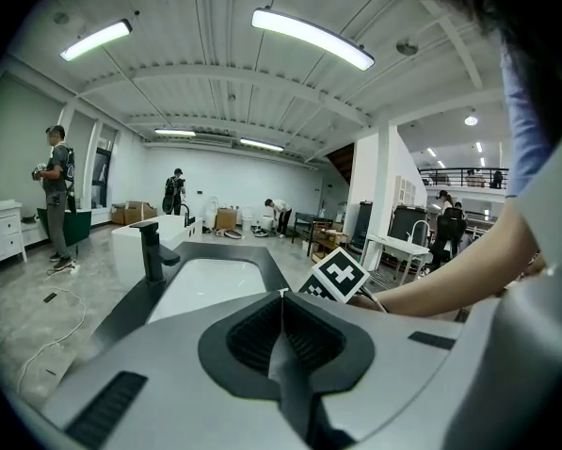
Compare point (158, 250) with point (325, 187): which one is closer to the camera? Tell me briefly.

Of point (325, 187) and point (158, 250), the one nearer the lens is point (158, 250).

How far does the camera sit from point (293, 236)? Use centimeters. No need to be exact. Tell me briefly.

The estimated depth of point (293, 236) from the camera is 378 cm.

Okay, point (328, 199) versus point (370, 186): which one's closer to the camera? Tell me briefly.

Point (328, 199) and point (370, 186) differ in depth, and the closer of them is point (370, 186).

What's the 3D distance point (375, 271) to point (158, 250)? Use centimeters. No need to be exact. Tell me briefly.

A string stretched from point (375, 271) to point (158, 250) would measure 257 cm.

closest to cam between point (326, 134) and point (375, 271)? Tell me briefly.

Of point (326, 134) and point (375, 271), nearest the camera position is point (375, 271).

